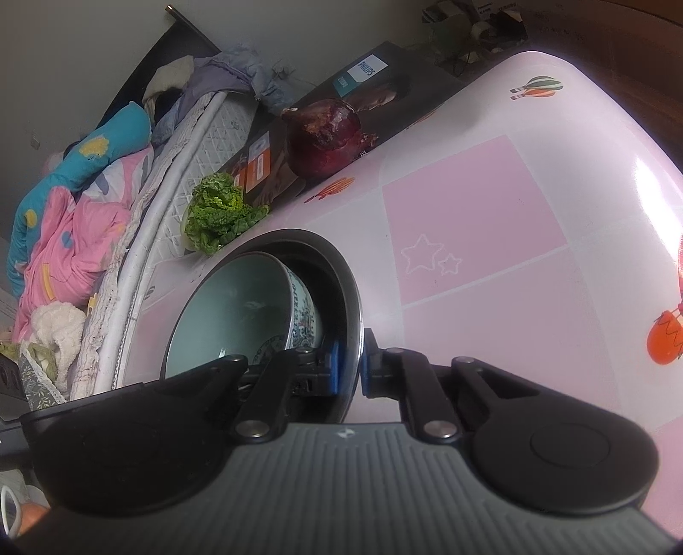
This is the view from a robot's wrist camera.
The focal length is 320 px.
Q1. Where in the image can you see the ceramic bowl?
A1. 229,316

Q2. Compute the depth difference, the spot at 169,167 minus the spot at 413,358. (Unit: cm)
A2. 68.0

